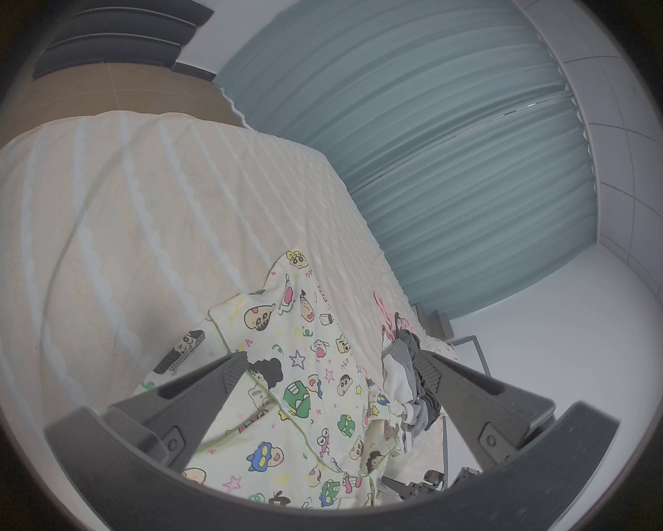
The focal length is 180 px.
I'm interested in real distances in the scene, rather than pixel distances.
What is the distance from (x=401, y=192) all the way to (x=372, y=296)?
94.1cm

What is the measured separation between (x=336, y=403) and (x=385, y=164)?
1360 millimetres

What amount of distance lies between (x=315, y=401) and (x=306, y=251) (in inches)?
11.71

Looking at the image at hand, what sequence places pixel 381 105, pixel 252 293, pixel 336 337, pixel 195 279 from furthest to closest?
pixel 381 105 → pixel 336 337 → pixel 252 293 → pixel 195 279

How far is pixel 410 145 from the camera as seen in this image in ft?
3.423

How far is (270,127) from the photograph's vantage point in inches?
46.51

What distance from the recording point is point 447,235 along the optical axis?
1302mm

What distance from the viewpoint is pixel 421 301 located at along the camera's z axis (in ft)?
5.551

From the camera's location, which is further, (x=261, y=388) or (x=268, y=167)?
(x=268, y=167)

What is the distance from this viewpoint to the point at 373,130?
1053mm

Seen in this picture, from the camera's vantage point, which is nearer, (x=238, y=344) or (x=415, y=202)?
(x=238, y=344)

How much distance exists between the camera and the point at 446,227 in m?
1.270

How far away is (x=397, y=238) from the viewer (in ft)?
4.647

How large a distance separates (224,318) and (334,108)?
4.778 ft

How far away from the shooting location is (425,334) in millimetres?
1372

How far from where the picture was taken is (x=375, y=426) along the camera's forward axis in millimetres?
318

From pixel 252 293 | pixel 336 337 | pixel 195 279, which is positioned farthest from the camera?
pixel 336 337

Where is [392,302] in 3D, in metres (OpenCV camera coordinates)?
(0.312, 0.192, 0.863)

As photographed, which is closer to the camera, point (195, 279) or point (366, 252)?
point (195, 279)

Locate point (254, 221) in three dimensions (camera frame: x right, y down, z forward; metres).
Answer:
(-0.139, -0.078, 0.307)

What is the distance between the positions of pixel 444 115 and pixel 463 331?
189.6cm

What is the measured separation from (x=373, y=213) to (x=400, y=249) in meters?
0.388

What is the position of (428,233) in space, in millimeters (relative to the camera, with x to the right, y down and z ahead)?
(795, -245, 1335)
